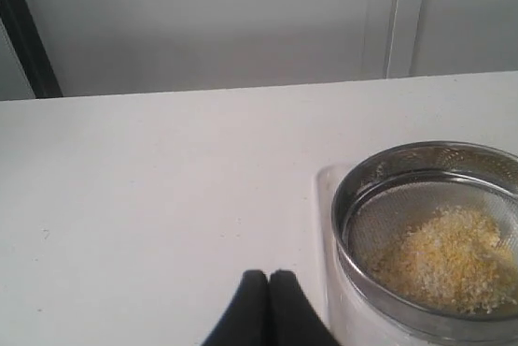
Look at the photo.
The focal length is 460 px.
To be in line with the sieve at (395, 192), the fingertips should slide 14 cm right.
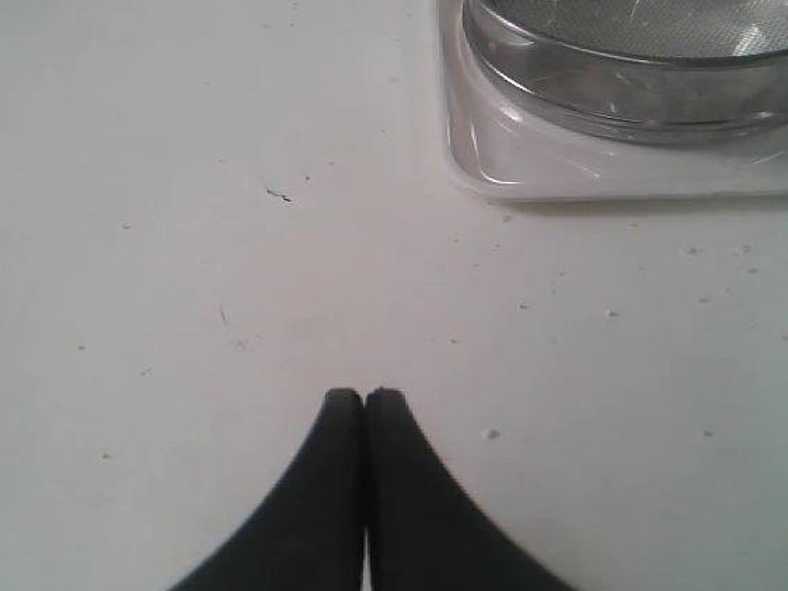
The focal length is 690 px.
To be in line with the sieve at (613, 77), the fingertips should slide 11 cm right.
